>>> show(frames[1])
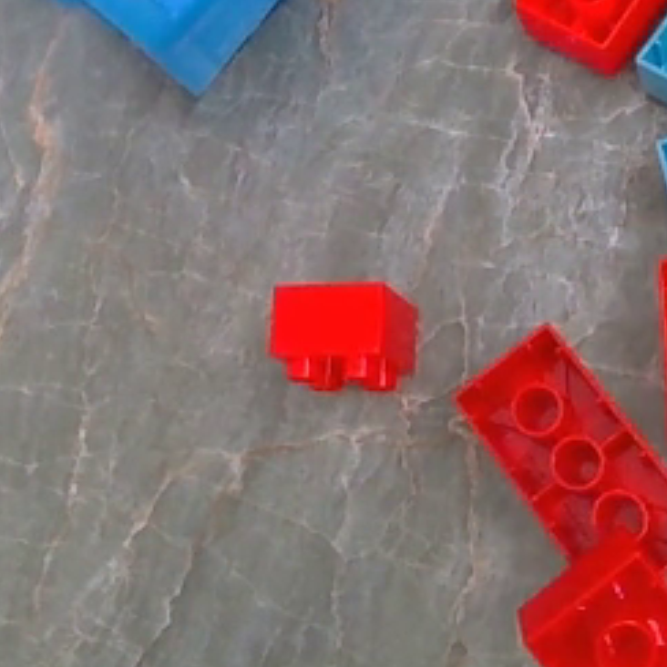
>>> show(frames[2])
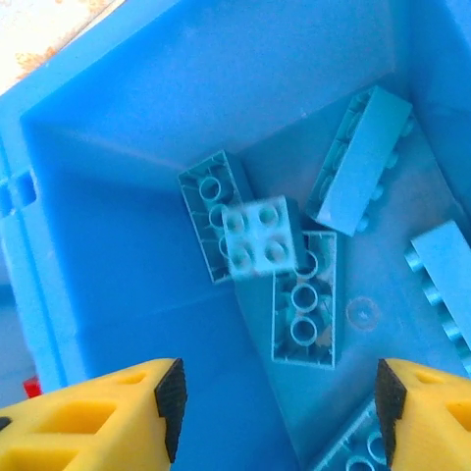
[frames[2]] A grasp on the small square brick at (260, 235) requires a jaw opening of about 0.034 meters.
